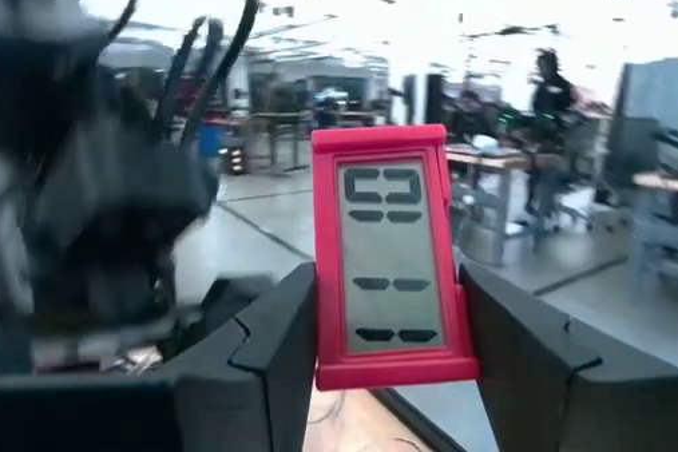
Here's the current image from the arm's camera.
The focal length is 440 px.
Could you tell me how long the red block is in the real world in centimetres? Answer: 6.0cm
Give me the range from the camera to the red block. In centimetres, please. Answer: 10.1cm
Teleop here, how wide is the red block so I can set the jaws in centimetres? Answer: 3.2cm
